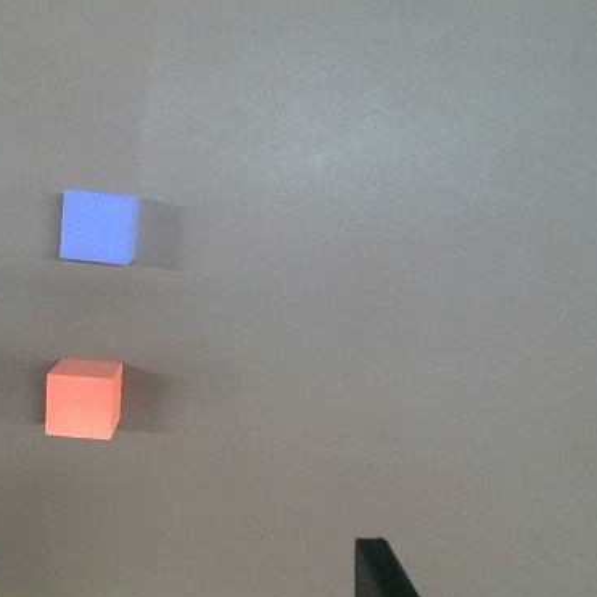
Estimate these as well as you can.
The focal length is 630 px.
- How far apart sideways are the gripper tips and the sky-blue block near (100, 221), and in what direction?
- 8.4 cm to the left
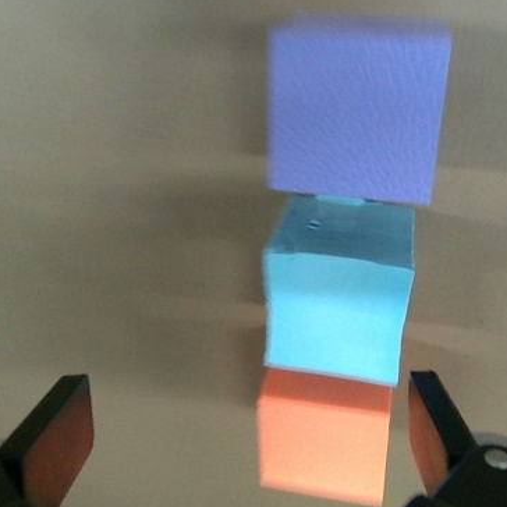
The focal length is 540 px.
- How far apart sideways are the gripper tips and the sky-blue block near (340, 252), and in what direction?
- 3.2 cm to the right
